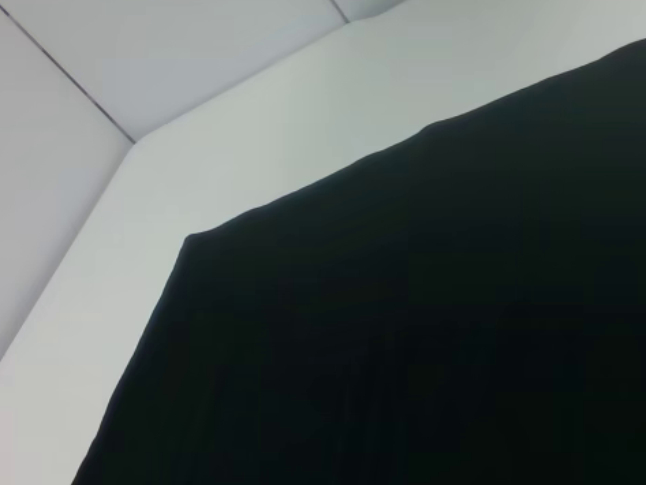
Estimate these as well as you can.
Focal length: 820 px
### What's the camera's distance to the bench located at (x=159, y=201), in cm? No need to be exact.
Approximately 98 cm.

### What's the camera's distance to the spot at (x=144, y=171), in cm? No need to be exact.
Approximately 110 cm.

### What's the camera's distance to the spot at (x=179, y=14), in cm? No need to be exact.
Approximately 103 cm.

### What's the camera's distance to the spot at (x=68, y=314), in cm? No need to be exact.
Approximately 92 cm.

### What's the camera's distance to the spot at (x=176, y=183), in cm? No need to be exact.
Approximately 98 cm.

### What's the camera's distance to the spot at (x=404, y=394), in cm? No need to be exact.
Approximately 46 cm.

